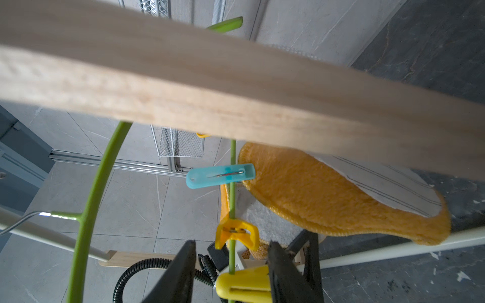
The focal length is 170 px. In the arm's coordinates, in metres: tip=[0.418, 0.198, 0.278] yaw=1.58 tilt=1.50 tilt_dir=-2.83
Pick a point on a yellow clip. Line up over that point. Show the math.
Yellow clip: at (244, 285)
Going straight down, the gripper lands: right of the picture
Error right in the picture: about -0.036 m
Error up in the picture: about -0.010 m
Picture right, in the arm's axes = (cos(yaw), sin(yaw)) = (cos(1.58), sin(1.58)) = (-0.009, 1.000)
Picture up, in the arm's axes = (-sin(yaw), cos(yaw)) = (-1.000, -0.009)
Move = error right * picture right + error up * picture up = -0.036 * (-0.009, 1.000) + (-0.010) * (-1.000, -0.009) = (0.010, -0.036) m
Target = tip + move = (0.418, 0.198) + (0.010, -0.036) = (0.428, 0.162) m
Distance to move = sqrt(0.010^2 + (-0.036)^2) = 0.037 m
Lined up before the move (within 0.02 m)? 0.037 >= 0.02, so no
